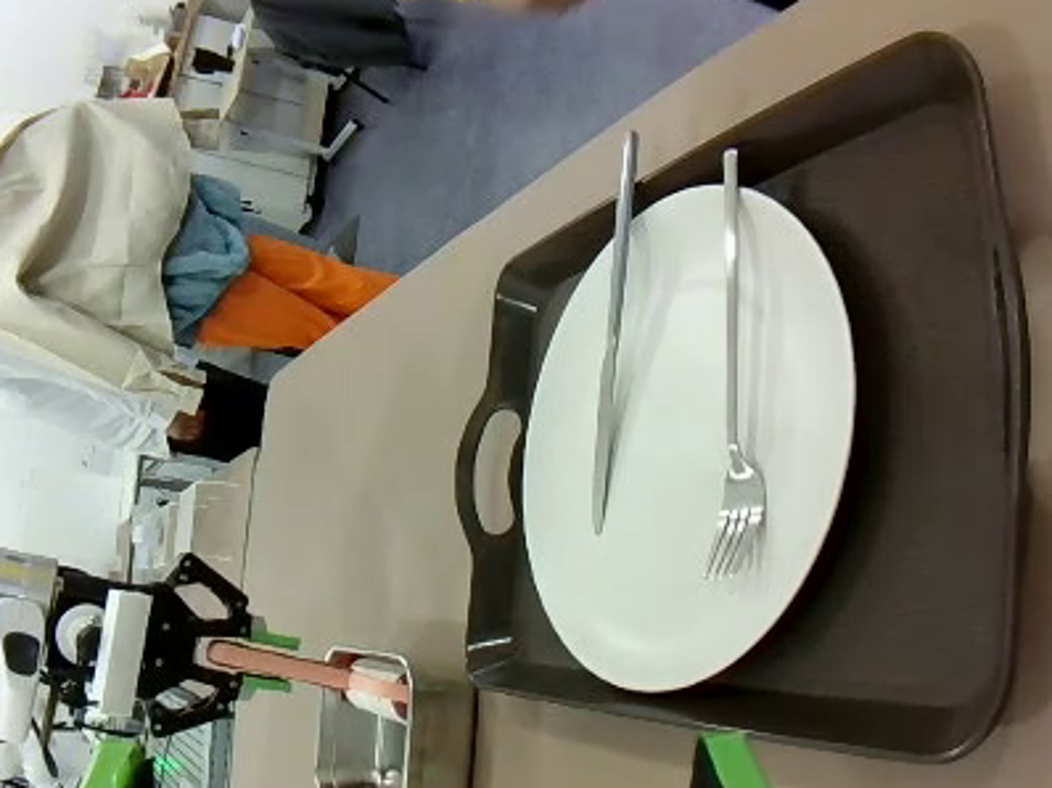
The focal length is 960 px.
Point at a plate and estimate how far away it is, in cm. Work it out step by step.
Pixel: (638, 614)
Edges: (635, 687), (723, 276)
Size in the image = √((723 − 635)² + (687 − 276)²) = 420 px
Physical size ≈ 21.1 cm
Depth = focal length × physical size ÷ size in the image = 960 × 21.1 ÷ 420 = 48.2 cm
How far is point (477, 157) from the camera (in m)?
2.736
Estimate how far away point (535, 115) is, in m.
2.443
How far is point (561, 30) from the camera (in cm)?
236.5
